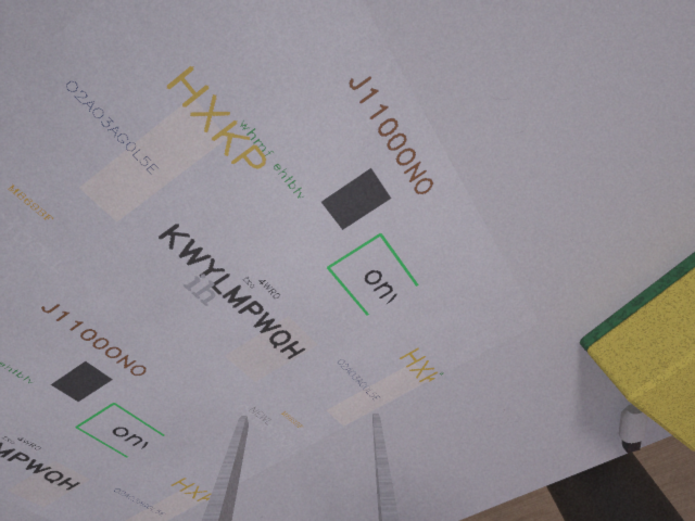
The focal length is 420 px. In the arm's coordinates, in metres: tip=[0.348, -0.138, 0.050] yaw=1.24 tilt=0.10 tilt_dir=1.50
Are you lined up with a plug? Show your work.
Plug: at (632, 428)
Spot straight below the gripper: (305, 297)
Gap right in the picture: about 0.185 m
Gap up in the picture: about -0.104 m
Picture right, in the arm's axes = (cos(yaw), sin(yaw)) = (cos(1.24), sin(1.24)) = (0.325, 0.946)
Picture up, in the arm's axes = (-sin(yaw), cos(yaw)) = (-0.946, 0.325)
Move = gap right * picture right + gap up * picture up = 0.185 * (0.325, 0.946) + (-0.104) * (-0.946, 0.325) = (0.159, 0.141) m
New position = tip + move = (0.348, -0.138) + (0.159, 0.141) = (0.507, 0.003) m
Distance to move = sqrt(0.159^2 + 0.141^2) = 0.213 m
Lined up (within 0.02 m)? 0.213 >= 0.02, so no
